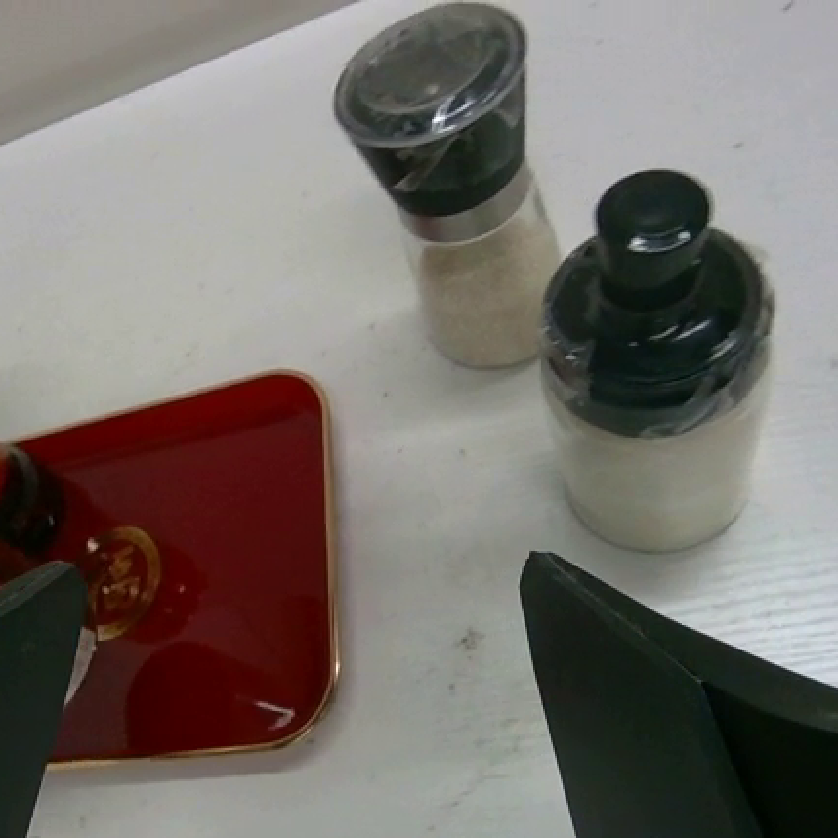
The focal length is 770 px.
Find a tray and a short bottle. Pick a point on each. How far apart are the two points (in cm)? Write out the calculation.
Tray: at (198, 532), depth: about 35.3 cm
Short bottle: at (659, 311), depth: about 18.5 cm
Difference across the image: about 15.4 cm
Depth difference = 35.3 - 18.5 = 16.8 cm
Distance = sqrt(difference across the image^2 + depth difference^2) = sqrt(15.4^2 + 16.8^2) = 22.8 cm
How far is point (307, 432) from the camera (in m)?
0.353
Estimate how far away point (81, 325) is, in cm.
45.4
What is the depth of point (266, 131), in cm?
47.2
